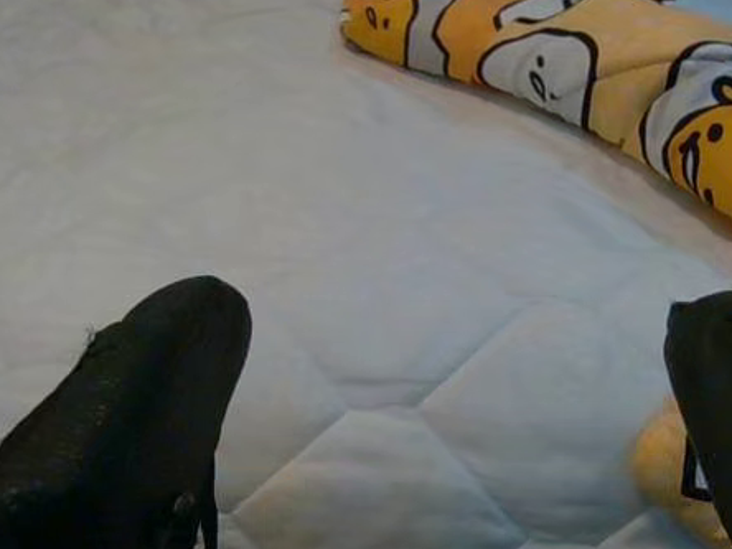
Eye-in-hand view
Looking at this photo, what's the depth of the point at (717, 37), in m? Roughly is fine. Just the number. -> 0.40
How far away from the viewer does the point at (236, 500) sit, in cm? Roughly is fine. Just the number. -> 34
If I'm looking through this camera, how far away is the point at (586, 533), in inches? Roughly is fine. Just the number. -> 13
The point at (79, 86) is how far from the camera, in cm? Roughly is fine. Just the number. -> 66
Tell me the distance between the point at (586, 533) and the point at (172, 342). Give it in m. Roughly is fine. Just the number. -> 0.30
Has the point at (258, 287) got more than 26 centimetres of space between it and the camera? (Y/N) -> Y.
